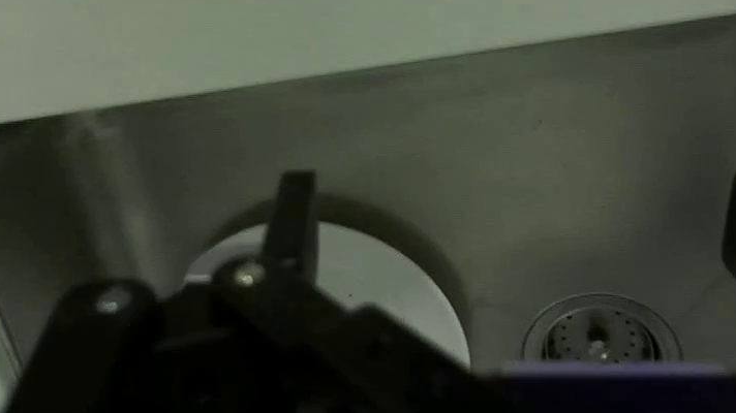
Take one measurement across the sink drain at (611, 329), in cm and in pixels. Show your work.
True size ≈ 9.9 cm
Edges: (529, 329), (670, 329)
Apparent size = 670 - 529 = 141 px
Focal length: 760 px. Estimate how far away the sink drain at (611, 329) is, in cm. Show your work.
Distance from the camera = focal length × true size / apparent size = 760 × 9.9 / 141 = 53.4 cm
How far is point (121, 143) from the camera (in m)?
0.558
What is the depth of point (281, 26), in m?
0.361
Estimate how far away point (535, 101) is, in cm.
50.0
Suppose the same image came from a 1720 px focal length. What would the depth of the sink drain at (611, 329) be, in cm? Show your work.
Distance from the camera = focal length × true size / apparent size = 1720 × 9.9 / 141 = 120.8 cm
